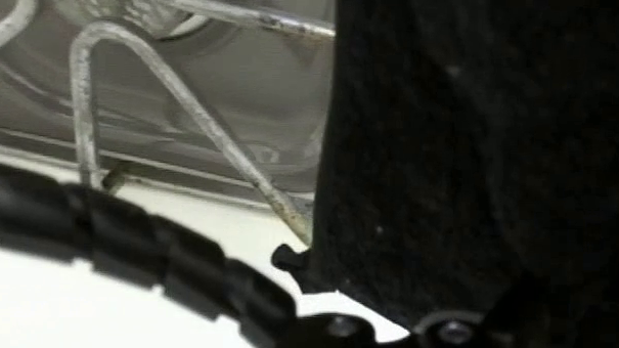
**Question:** Not the pixel distance, the real one: how far is the surface at [193, 32] from the surface at [251, 238]?
A. 6.7 cm
B. 10.1 cm
**Answer:** B

**Question:** how far away is the surface at [251, 238] from the camera in this shot
A. 74.6 cm
B. 37.0 cm
**Answer:** B

**Question:** Determine whether the surface at [139, 27] is positioned farther from the camera than the surface at [17, 87].
A. No
B. Yes
**Answer:** A

**Question:** Is the surface at [133, 227] more in the foreground than the surface at [131, 164]?
A. No
B. Yes
**Answer:** B

**Question:** So how far away from us is the surface at [193, 32] in this picture?
A. 33.1 cm
B. 8.2 cm
C. 16.5 cm
**Answer:** A

**Question:** Estimate how far the surface at [133, 227] lies from the surface at [240, 113] in the physical scene.
A. 10.6 cm
B. 20.8 cm
**Answer:** B

